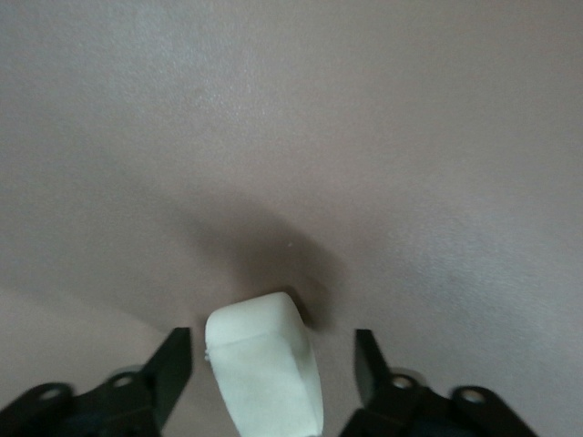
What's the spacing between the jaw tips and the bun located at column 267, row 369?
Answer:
Roughly 26 millimetres.
